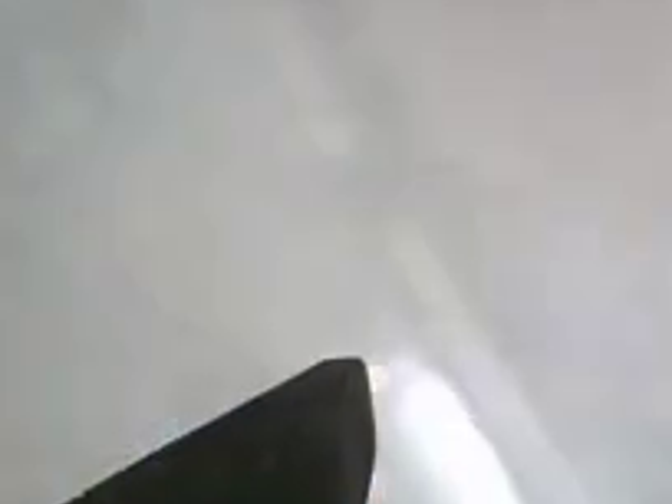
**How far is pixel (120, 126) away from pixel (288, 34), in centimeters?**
4.6 cm.

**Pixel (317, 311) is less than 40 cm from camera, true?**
Yep.

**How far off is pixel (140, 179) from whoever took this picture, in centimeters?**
26.2 cm.

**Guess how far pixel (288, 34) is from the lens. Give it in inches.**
10.9 in.

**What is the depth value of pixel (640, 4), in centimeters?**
28.5 cm.

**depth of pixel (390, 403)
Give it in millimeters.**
244 mm.

